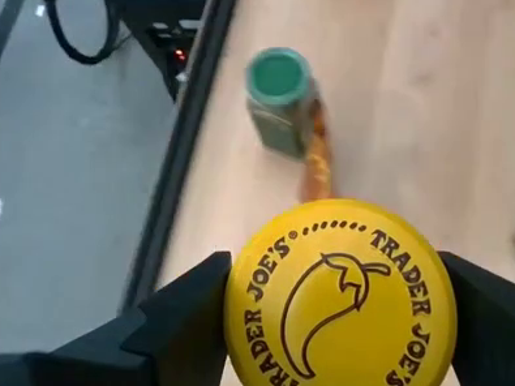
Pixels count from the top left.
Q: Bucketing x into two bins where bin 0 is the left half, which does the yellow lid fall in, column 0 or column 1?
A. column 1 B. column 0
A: A
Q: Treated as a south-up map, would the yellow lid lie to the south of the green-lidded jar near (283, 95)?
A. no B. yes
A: A
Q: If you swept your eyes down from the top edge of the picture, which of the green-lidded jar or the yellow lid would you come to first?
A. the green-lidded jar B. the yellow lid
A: A
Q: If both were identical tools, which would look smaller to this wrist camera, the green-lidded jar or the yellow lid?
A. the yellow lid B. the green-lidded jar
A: B
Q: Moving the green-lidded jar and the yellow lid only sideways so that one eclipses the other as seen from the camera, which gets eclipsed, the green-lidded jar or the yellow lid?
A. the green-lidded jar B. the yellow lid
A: A
